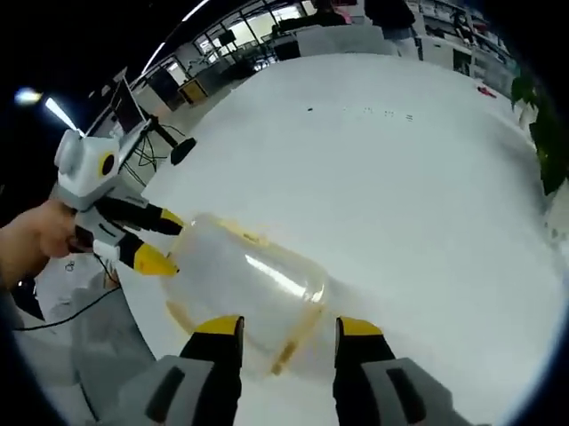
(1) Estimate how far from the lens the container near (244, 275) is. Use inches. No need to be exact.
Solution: Somewhere near 9 inches.
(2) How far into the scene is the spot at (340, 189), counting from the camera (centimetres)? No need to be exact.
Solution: Approximately 24 centimetres.
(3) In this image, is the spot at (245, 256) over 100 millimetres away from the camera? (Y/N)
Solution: Y.
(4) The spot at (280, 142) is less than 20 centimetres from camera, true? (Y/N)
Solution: N.
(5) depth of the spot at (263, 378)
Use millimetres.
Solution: Estimated at 162 millimetres.
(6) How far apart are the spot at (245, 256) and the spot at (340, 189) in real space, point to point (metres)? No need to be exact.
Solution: Straight line: 0.15 metres.
